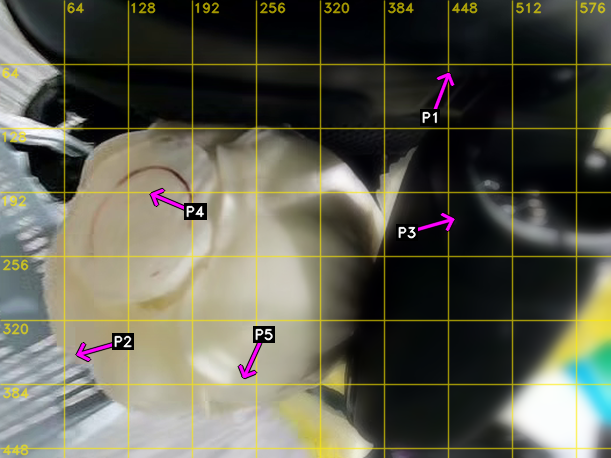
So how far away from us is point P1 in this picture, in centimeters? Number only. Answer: 5.5
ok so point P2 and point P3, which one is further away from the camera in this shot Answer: point P2
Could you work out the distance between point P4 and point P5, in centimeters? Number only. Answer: 4.7
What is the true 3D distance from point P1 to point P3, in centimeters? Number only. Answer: 2.3
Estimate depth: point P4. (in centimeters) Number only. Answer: 8.4
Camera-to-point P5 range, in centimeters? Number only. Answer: 8.2
